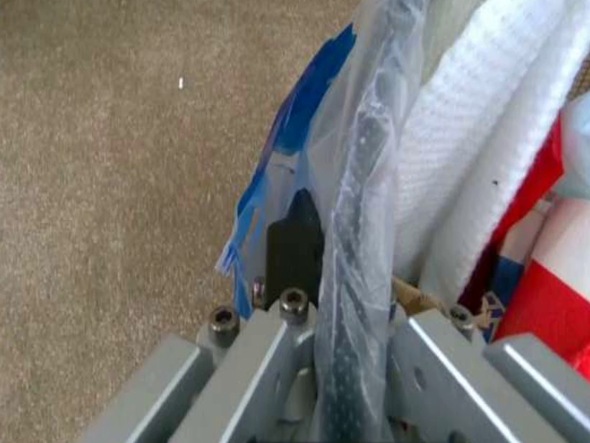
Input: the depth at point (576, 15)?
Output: Roughly 10.8 centimeters.
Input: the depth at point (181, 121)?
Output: Roughly 40.1 centimeters.
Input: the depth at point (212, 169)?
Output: Roughly 39.4 centimeters.
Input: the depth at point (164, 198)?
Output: Roughly 37.3 centimeters.
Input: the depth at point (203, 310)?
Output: Roughly 35.2 centimeters.
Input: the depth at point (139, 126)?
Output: Roughly 38.9 centimeters.
